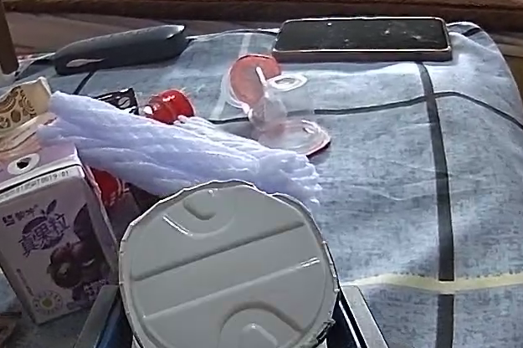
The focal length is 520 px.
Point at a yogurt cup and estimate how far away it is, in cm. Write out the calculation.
Location: (228, 289)
Opposite edges: (133, 338), (338, 277)
Size in the image = √((338 - 133)² + (338 - 277)²) = 214 px
Physical size ≈ 4.8 cm
Distance = focal length × physical size / size in the image = 520 × 4.8 / 214 = 11.7 cm
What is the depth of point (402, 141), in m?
0.299
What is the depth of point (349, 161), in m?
0.295
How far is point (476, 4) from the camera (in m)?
0.681
